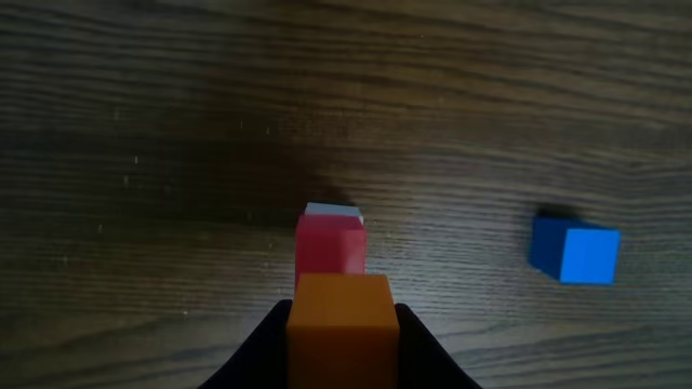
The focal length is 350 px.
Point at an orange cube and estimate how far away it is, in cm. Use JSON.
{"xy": [342, 329], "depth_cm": 7.8}
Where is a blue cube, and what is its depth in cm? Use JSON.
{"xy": [575, 246], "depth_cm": 15.9}
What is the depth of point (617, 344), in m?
0.196
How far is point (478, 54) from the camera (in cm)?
17.4
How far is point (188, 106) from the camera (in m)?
0.169
